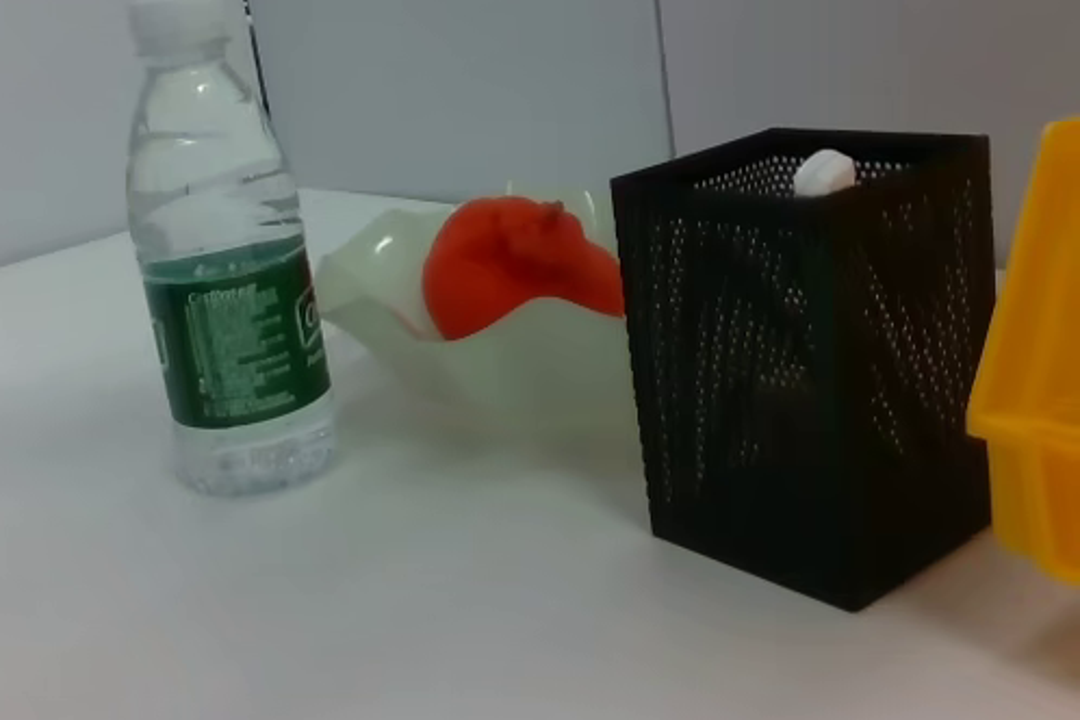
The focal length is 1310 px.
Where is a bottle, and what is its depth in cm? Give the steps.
Location: (209, 187)
Endpoints: (140, 258), (302, 227)
Size in pixels = √((302 − 140)² + (258 − 227)²) = 165 px
Physical size ≈ 5.7 cm
Distance from the camera = focal length × physical size / size in pixels = 1310 × 5.7 / 165 = 45.3 cm
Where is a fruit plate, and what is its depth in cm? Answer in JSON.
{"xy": [547, 371], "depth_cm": 45.2}
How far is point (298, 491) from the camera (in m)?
0.466
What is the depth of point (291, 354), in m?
0.458
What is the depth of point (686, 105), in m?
0.709
